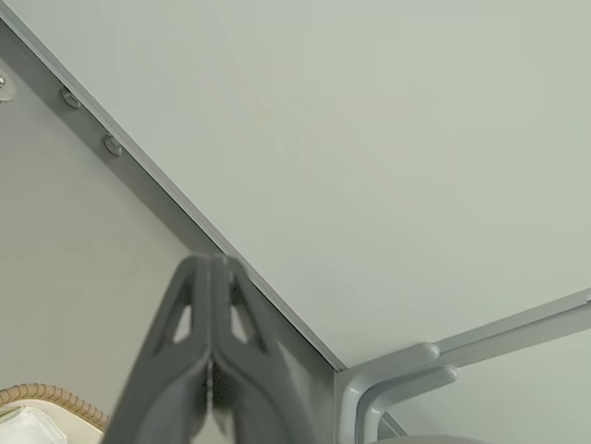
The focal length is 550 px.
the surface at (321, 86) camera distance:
686 millimeters.
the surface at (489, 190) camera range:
763 millimeters.
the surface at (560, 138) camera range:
714 millimeters.
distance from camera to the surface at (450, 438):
715 millimeters.
